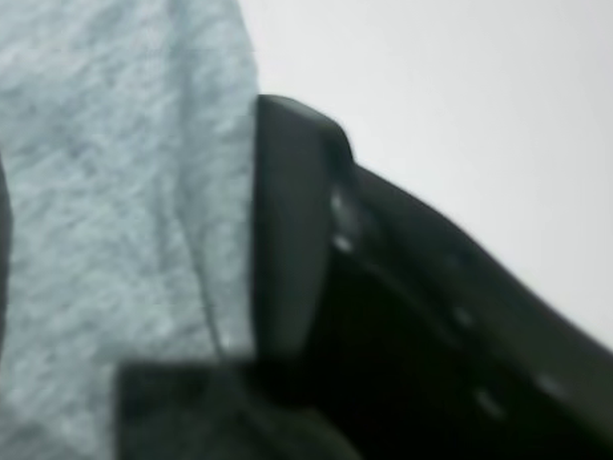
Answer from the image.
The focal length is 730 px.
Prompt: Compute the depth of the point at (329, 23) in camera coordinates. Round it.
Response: Its depth is about 0.13 meters.

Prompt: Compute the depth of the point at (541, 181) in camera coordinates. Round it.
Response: Its depth is about 0.13 meters.

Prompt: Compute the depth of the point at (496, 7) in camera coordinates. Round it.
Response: Its depth is about 0.13 meters.

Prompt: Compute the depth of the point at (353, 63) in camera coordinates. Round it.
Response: Its depth is about 0.13 meters.

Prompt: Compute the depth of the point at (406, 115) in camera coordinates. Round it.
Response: Its depth is about 0.13 meters.

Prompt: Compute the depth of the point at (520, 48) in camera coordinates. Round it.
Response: Its depth is about 0.13 meters.

